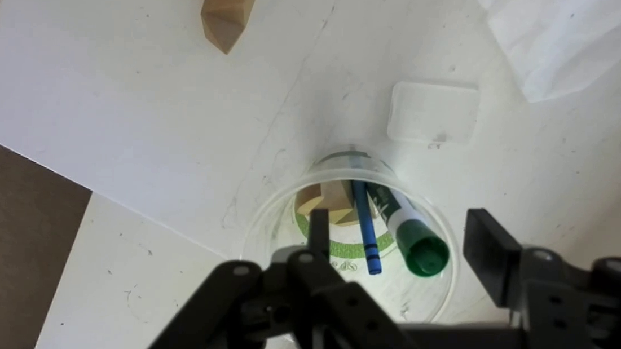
Query: Does the surface at (193, 165) fall at a range of less than 40 cm from the camera?
Result: yep
Query: depth check: the surface at (566, 110) vs the surface at (457, 231), which is farther
Result: surface at (457, 231)
Query: Guess how far the surface at (383, 131) is from the lens. In cm, please. Just the number.
Result: 27.1
